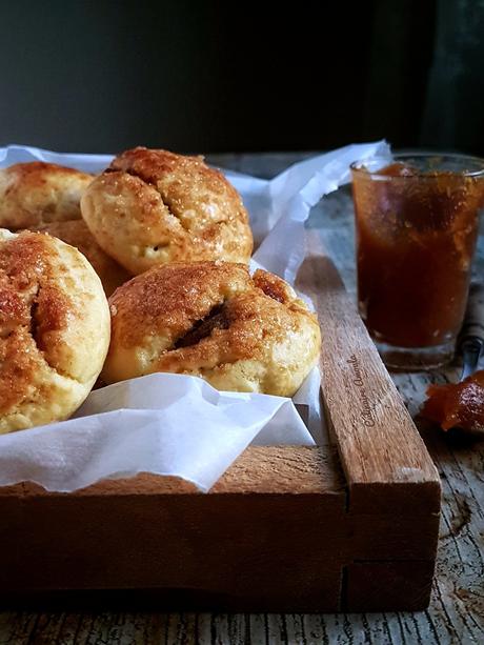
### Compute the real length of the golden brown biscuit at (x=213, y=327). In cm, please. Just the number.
8.7

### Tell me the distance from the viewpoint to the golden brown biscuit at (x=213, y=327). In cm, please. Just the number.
45.1

